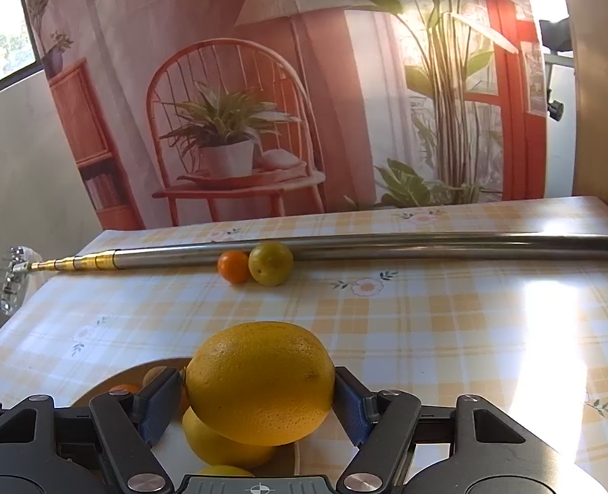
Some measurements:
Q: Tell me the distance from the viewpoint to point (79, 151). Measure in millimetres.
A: About 923mm from the camera.
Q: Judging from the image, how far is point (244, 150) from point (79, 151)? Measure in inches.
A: Approximately 20.9in.
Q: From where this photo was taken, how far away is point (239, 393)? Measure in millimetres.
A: 110mm from the camera.
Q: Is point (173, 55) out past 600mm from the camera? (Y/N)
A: Y
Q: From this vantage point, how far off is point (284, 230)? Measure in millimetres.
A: 509mm from the camera.
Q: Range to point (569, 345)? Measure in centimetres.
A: I'd say 23.7cm.
